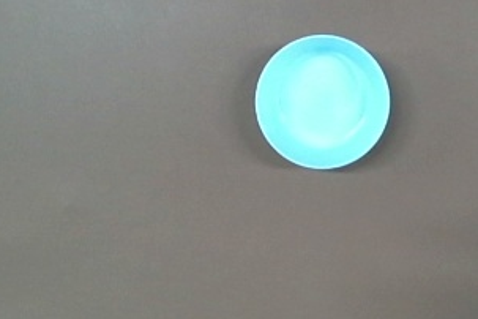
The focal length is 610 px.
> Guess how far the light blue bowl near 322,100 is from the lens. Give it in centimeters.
Roughly 58.6 cm from the viewpoint.
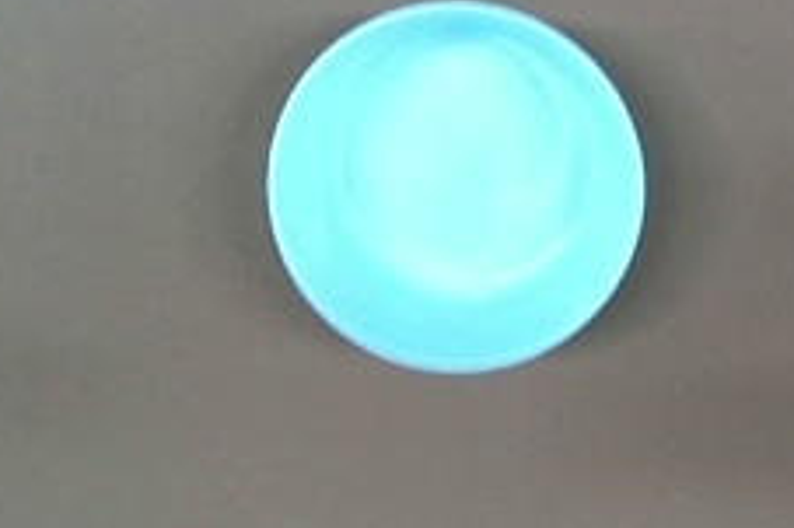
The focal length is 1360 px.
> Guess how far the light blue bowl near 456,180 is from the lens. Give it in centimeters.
Roughly 47.4 cm from the viewpoint.
